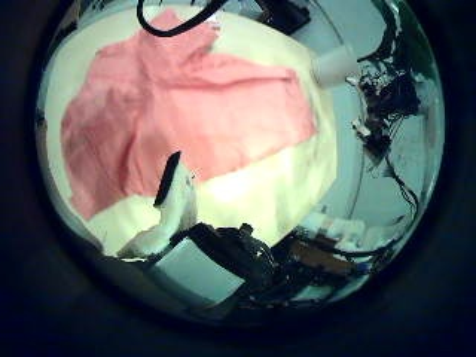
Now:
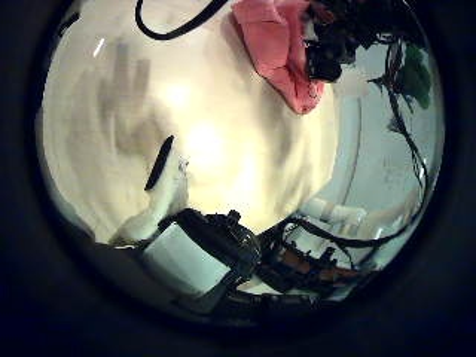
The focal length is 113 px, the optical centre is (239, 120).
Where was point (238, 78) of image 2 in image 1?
hidden
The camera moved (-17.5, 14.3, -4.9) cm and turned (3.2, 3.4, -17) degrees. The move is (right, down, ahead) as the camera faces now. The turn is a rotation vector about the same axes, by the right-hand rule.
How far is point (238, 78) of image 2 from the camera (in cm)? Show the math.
Same point in image 1: hidden, so can't triangulate
Depth by eye ~ 17.5 cm
